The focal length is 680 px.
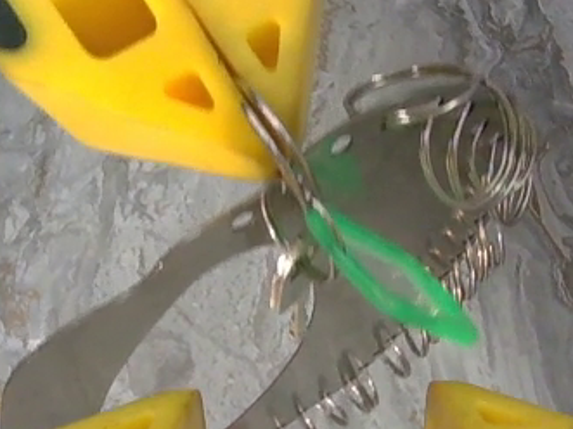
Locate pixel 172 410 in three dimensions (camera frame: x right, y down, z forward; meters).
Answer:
(-0.014, 0.024, 0.085)

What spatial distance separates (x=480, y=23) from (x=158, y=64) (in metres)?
0.33

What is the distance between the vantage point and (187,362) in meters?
0.29

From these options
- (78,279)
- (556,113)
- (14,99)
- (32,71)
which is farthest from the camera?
(14,99)

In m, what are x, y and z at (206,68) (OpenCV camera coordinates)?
(-0.010, -0.019, 0.088)

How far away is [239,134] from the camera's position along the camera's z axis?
0.09 m

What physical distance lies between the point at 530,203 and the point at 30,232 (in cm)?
24.2

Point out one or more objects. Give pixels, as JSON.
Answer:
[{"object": "green key", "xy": [397, 275]}, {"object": "keyring", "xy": [480, 154]}]

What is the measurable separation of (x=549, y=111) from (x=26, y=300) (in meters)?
0.27

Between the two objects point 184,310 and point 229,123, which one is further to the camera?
point 184,310

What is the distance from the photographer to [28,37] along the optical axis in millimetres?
84

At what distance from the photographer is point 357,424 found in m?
0.28

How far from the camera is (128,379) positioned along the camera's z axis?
0.29 m

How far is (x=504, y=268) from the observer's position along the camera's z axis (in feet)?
1.00

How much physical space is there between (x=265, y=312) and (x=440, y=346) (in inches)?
3.02

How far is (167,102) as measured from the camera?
8.8 cm

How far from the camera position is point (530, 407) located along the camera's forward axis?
83mm

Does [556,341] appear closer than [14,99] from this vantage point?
Yes
